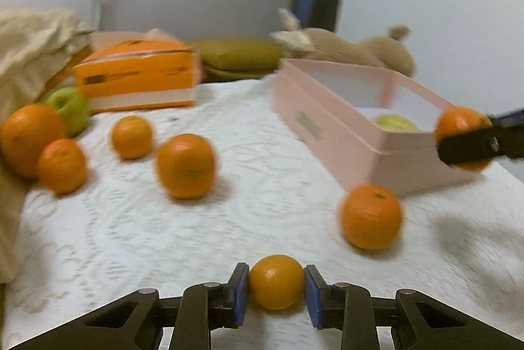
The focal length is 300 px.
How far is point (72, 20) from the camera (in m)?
0.466
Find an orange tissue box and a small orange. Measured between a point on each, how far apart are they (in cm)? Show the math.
Orange tissue box: pixel (138, 74), depth ≈ 30.1 cm
Small orange: pixel (276, 290), depth ≈ 13.3 cm
Difference across the image ≈ 24.9 cm
Depth difference = 30.1 - 13.3 = 16.8 cm
Distance = sqrt(difference across the image^2 + depth difference^2) = sqrt(24.9^2 + 16.8^2) = 30.0 cm
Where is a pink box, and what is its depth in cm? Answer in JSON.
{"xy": [352, 145], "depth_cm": 23.3}
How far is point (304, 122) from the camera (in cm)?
29.8
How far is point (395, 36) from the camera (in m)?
0.415
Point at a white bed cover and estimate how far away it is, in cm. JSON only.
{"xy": [233, 224], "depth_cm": 20.2}
